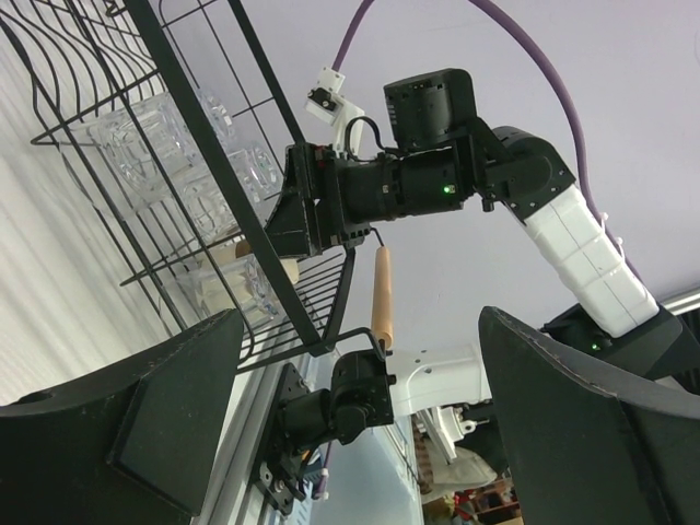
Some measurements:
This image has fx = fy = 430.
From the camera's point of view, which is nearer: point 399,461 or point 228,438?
point 228,438
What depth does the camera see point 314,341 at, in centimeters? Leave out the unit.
32.2
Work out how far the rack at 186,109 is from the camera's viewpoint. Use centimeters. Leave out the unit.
27.0
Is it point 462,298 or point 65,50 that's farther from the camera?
point 462,298
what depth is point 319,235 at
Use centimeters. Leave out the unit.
39.6
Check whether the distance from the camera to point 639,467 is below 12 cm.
yep
